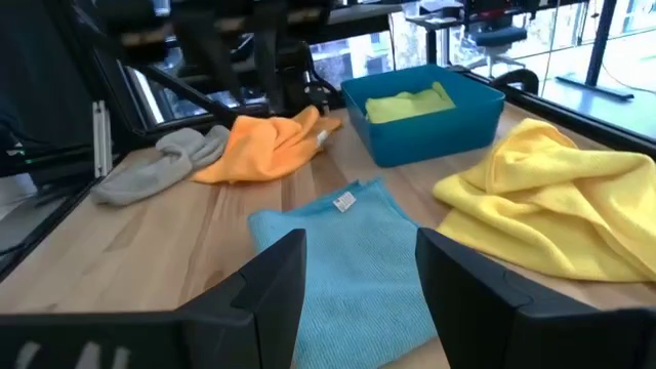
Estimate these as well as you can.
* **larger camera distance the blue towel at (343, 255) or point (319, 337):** The blue towel at (343, 255).
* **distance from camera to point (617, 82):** 109.6 in.
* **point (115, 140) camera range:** 25.7 in.
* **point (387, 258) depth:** 11.9 in.
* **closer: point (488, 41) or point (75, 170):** Point (75, 170).
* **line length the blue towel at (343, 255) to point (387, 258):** 1.6 in.
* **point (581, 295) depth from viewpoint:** 9.5 in.
